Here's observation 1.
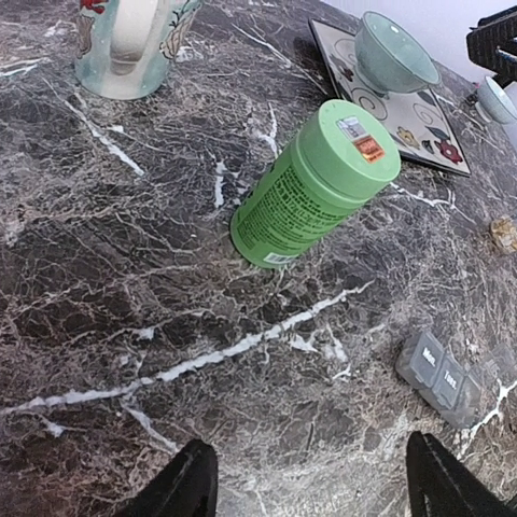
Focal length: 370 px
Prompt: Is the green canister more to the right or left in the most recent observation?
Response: Right

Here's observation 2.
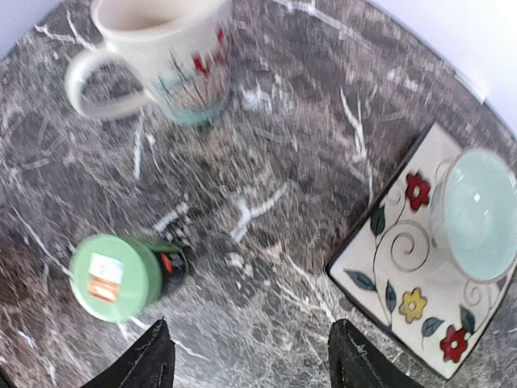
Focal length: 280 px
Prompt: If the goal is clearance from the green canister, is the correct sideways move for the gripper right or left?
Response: Right

